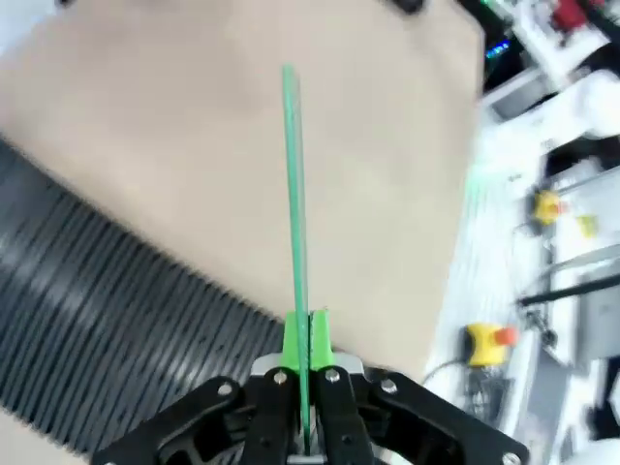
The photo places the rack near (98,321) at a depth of 0.221 m.
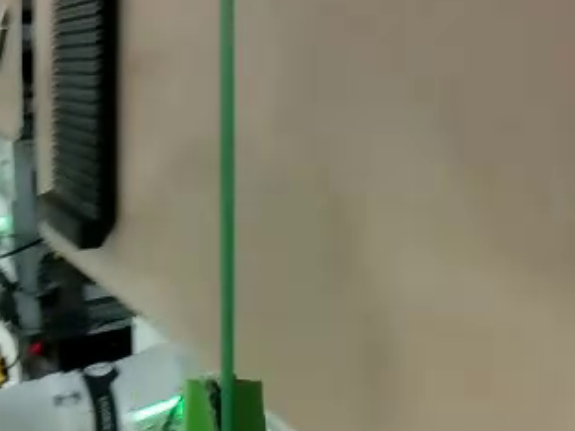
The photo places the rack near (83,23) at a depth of 0.701 m.
